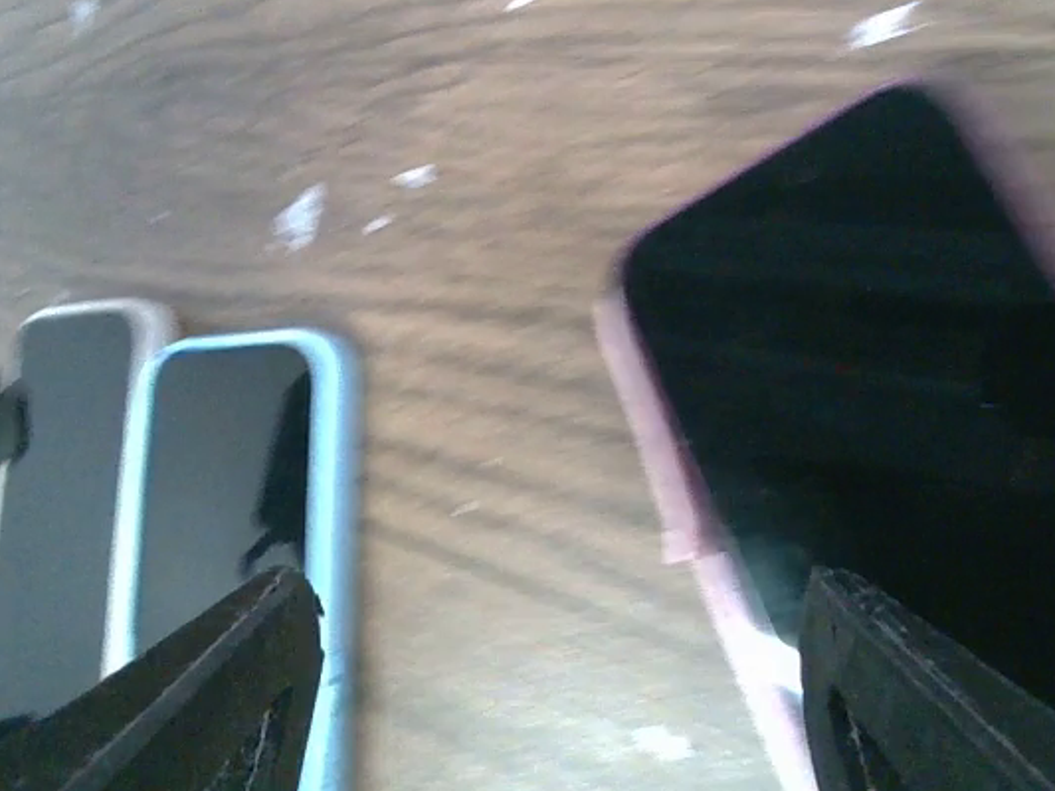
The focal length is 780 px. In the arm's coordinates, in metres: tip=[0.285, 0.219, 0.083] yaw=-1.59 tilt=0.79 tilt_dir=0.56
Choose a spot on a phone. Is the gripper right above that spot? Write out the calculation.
Phone: at (244, 422)
Where the gripper would land: (700, 577)
Offset right in the picture ≈ -0.127 m
Offset up in the picture ≈ 0.033 m
Picture right, in the arm's axes = (cos(yaw), sin(yaw)) = (cos(-1.59), sin(-1.59)) = (-0.019, -1.000)
Picture up, in the arm's axes = (-sin(yaw), cos(yaw)) = (1.000, -0.019)
Move = offset right × picture right + offset up × picture up = -0.127 × (-0.019, -1.000) + 0.033 × (1.000, -0.019) = (0.035, 0.126) m
Target = tip + move = (0.285, 0.219) + (0.035, 0.126) = (0.320, 0.345) m
Distance to move = √(0.035² + 0.126²) = 0.131 m
Lined up (within 0.02 m)? 0.131 ≥ 0.02, so no
